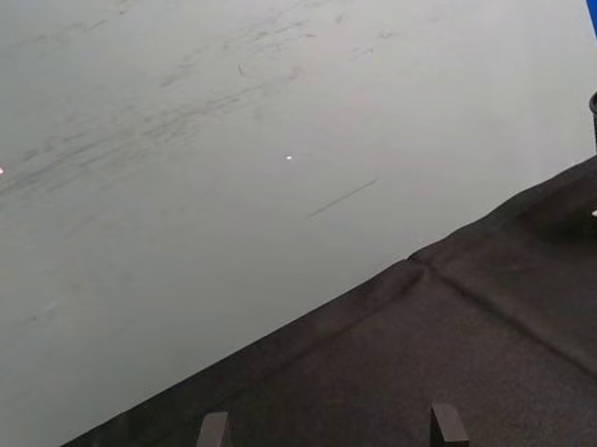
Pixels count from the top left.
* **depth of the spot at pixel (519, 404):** 0.275 m
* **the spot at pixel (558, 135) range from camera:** 0.838 m
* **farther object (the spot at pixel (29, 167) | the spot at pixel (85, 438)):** the spot at pixel (29, 167)
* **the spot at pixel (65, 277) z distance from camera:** 0.644 m
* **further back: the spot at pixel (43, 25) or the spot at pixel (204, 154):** the spot at pixel (204, 154)
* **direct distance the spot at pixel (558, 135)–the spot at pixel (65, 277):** 0.775 m
